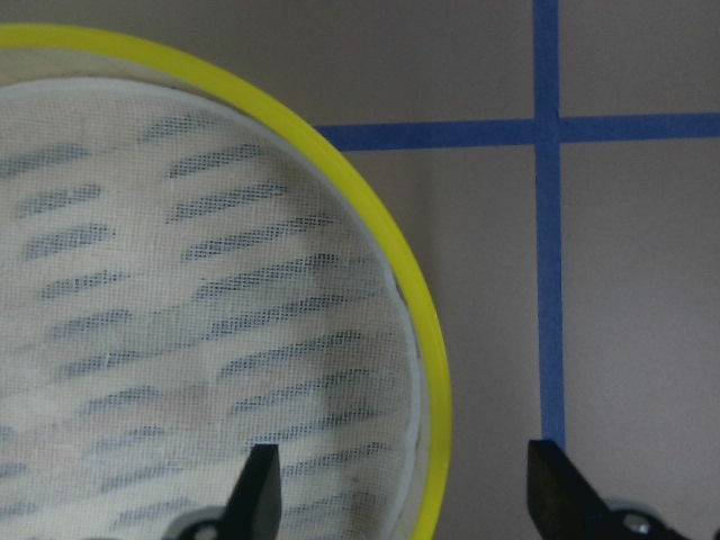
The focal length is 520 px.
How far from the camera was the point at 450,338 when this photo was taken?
0.682ft

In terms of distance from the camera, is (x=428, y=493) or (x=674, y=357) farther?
(x=674, y=357)

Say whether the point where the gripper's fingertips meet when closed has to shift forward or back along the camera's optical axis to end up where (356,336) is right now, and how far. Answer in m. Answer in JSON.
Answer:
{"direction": "forward", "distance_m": 0.022}

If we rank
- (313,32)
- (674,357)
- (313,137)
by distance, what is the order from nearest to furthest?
(313,137) < (313,32) < (674,357)

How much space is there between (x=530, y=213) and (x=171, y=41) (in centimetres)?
15.1

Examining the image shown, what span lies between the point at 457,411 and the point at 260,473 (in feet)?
0.335

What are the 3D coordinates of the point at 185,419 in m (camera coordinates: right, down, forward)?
(-0.064, 0.053, 0.182)

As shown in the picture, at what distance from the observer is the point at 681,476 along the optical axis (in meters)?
0.220

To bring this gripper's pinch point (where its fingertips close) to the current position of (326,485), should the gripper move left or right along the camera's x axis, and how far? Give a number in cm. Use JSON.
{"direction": "left", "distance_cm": 2.5}

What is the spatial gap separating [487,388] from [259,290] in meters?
0.100

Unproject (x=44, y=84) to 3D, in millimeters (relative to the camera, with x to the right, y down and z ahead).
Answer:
(-100, -57, 161)

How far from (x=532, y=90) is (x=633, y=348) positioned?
0.368ft

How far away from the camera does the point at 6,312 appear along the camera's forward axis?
17.4 centimetres

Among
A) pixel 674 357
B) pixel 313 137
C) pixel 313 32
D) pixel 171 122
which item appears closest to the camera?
pixel 313 137

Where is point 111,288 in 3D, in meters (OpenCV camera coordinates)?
(-0.087, 0.007, 0.176)

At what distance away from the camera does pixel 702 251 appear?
212 mm

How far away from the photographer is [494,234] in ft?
0.674

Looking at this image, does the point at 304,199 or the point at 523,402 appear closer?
the point at 304,199

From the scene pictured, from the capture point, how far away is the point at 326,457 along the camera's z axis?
0.185 m

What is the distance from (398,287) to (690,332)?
139 millimetres

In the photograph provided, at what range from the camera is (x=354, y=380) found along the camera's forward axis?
0.183 metres

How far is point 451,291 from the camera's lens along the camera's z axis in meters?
0.206

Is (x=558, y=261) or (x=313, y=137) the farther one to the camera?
(x=558, y=261)

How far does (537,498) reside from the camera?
0.444 ft

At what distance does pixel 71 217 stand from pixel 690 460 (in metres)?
0.260

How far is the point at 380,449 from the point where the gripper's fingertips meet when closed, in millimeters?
26

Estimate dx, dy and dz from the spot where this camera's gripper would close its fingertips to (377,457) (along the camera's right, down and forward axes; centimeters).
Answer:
(-0.7, 0.8, 2.5)
